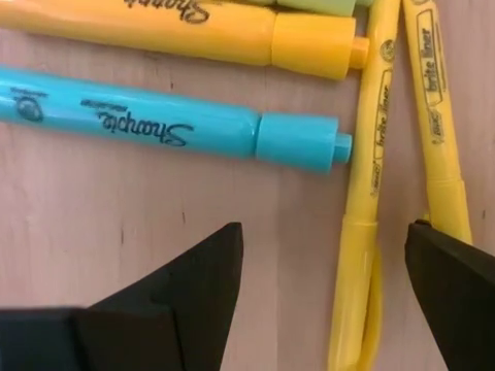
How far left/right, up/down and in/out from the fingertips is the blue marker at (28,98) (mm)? 89 millimeters to the left, 46 millimeters up, 6 millimeters forward
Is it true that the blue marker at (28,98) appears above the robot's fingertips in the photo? yes
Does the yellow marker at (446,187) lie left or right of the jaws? right
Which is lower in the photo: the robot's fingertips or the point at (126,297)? the point at (126,297)
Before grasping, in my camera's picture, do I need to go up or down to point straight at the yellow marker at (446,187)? up
